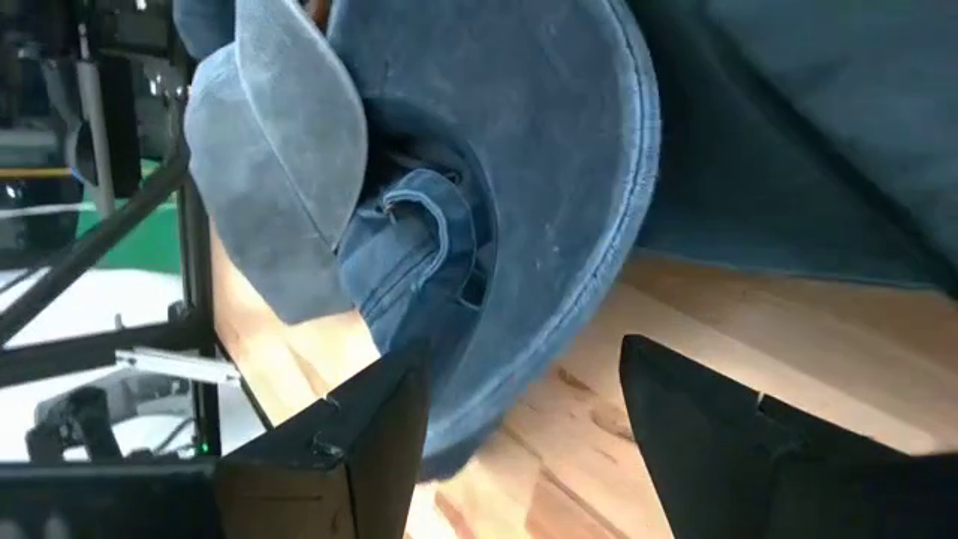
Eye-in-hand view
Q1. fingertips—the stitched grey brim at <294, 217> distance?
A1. I estimate 7.8 inches.

